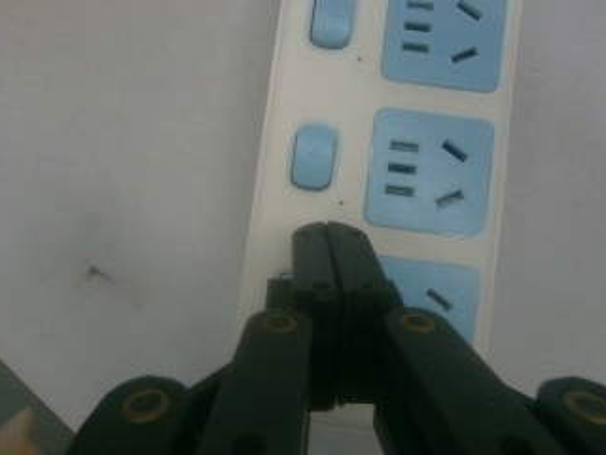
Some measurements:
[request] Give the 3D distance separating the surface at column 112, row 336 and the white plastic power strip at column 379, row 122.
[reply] Close to 114 millimetres.
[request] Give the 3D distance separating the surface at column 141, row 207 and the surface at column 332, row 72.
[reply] Close to 79 millimetres.
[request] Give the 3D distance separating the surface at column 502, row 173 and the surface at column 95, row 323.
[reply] Close to 139 millimetres.
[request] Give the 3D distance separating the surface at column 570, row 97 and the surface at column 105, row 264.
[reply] Close to 175 millimetres.
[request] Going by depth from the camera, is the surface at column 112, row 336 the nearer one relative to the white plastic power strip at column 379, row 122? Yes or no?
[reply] No
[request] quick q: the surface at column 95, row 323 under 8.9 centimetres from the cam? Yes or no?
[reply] No
